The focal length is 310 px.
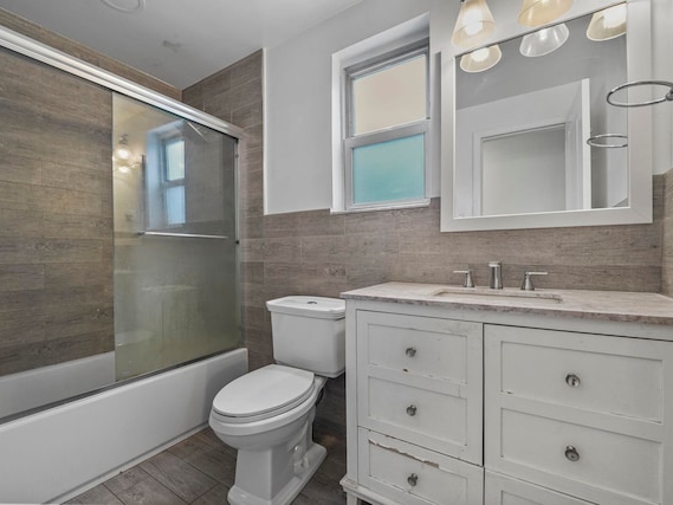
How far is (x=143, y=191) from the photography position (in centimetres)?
168

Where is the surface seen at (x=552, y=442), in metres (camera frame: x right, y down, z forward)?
(0.61, 0.54, 0.90)

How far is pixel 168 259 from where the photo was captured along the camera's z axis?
1.78 m

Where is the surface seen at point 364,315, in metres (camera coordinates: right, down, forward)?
(0.11, 0.24, 1.19)

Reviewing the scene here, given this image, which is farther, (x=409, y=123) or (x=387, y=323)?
(x=409, y=123)

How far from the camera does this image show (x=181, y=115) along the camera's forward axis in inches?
71.6

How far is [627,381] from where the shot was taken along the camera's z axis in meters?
0.81

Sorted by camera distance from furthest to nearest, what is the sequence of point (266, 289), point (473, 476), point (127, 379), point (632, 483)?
point (266, 289)
point (127, 379)
point (473, 476)
point (632, 483)

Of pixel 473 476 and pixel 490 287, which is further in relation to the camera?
pixel 490 287

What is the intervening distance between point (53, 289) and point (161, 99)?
1.29 meters

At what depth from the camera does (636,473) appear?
811mm

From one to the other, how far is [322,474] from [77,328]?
1.71m

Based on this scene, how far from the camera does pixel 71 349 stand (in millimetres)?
1856

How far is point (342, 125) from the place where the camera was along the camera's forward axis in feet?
6.14

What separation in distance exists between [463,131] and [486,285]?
0.71 m

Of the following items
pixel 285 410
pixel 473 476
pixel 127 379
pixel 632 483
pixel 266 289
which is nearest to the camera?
pixel 632 483

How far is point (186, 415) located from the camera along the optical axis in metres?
1.72

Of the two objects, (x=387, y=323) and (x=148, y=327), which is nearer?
(x=387, y=323)

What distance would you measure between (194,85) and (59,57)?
1250 millimetres

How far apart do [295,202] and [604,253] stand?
151cm

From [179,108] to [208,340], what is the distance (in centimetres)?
142

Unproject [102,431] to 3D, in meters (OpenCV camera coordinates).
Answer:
(-1.07, 0.82, 1.38)

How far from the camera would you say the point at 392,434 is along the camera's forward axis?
115cm
